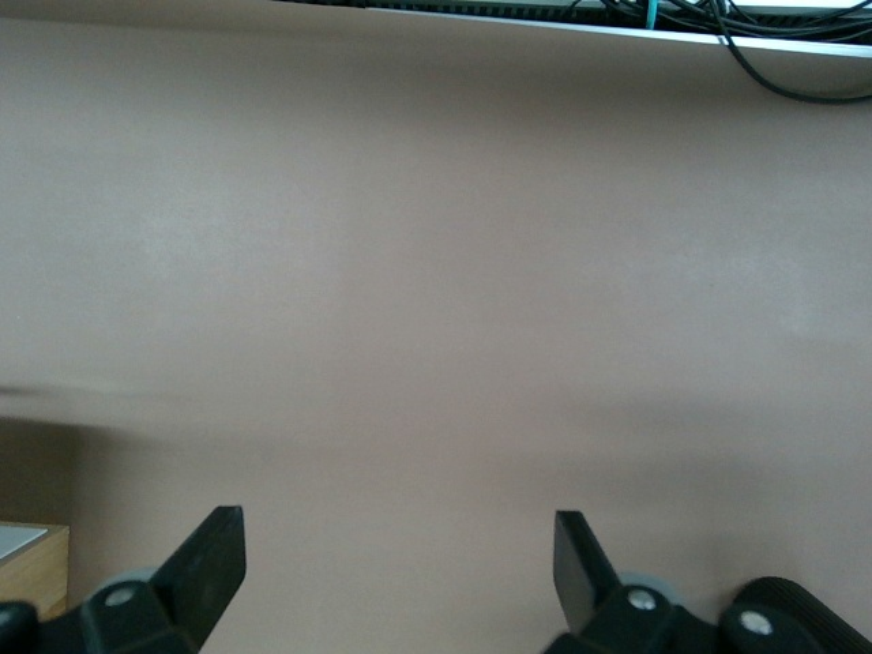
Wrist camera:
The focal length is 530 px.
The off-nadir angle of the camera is 3°.
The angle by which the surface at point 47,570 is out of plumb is 4°.
